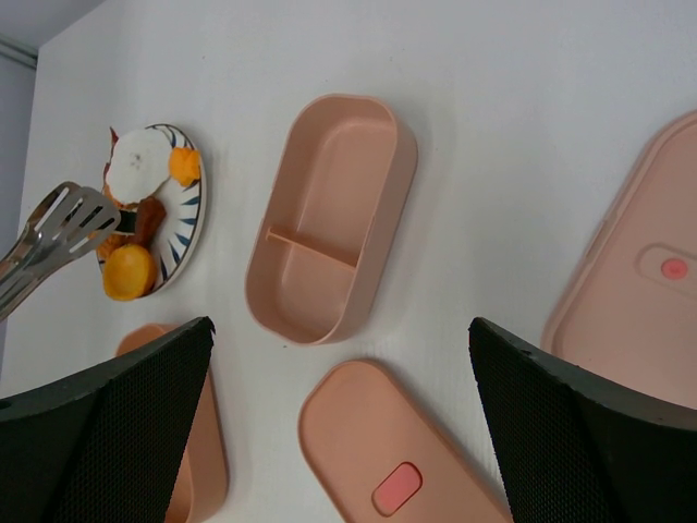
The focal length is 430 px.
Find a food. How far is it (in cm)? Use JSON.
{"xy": [129, 275], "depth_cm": 45.3}
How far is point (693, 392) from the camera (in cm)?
22.0
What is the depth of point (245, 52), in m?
0.450
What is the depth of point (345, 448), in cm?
32.1
